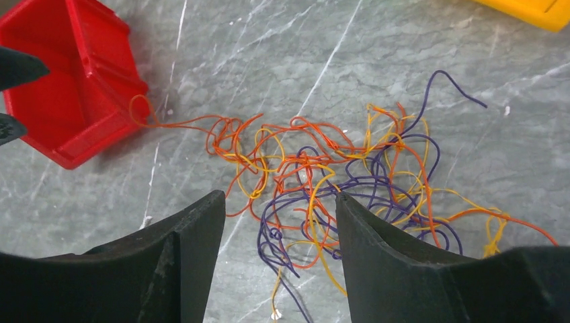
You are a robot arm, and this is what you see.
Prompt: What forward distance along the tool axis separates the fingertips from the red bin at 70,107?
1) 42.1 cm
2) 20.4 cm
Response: 2

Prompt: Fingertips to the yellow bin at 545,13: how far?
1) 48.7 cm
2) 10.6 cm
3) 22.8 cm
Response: 3

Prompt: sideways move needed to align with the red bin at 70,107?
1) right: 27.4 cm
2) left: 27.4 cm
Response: 2

